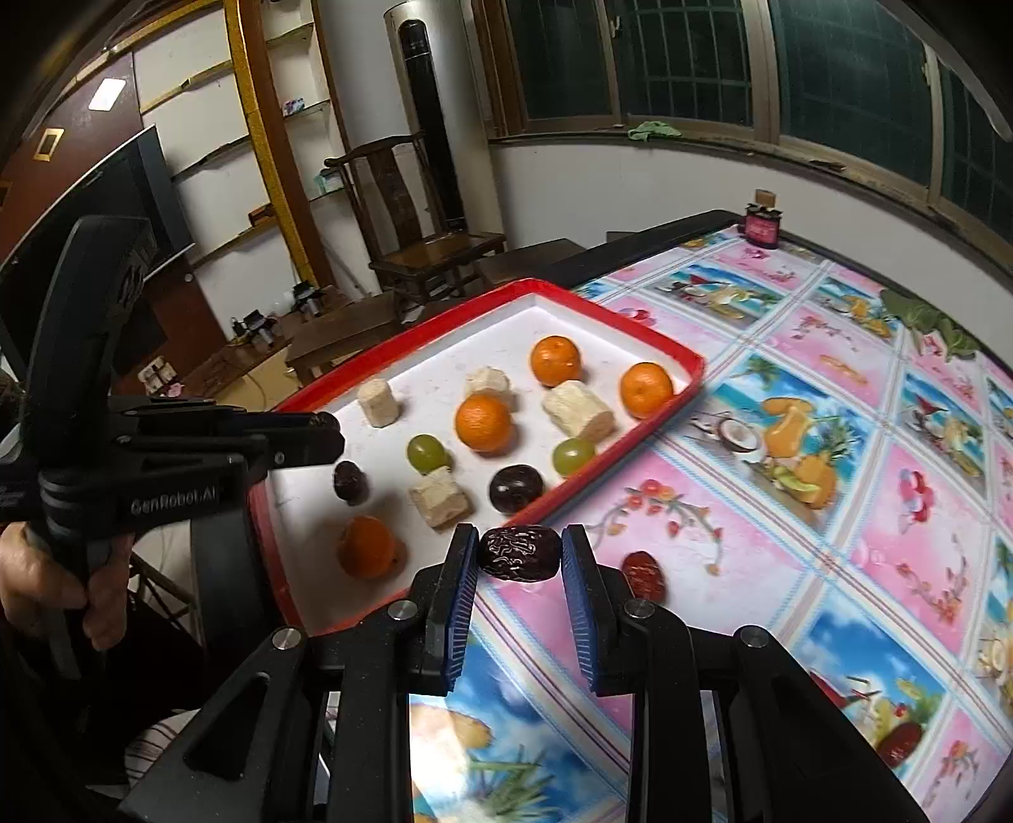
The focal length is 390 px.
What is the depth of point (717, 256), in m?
0.433
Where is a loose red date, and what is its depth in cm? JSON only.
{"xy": [644, 573], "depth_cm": 16.5}
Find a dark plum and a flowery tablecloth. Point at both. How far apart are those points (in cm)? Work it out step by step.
Dark plum: pixel (516, 488), depth ≈ 19.9 cm
Flowery tablecloth: pixel (824, 507), depth ≈ 18.0 cm
Gap in the image plane ≈ 18.7 cm
Depth gap = 19.9 - 18.0 = 1.9 cm
Straight-line distance = sqrt(gap in the image plane^2 + depth gap^2) = sqrt(18.7^2 + 1.9^2) = 18.8 cm
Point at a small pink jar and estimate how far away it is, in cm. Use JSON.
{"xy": [763, 228], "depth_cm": 43.2}
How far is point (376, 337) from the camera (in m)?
1.063
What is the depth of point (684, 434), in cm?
23.8
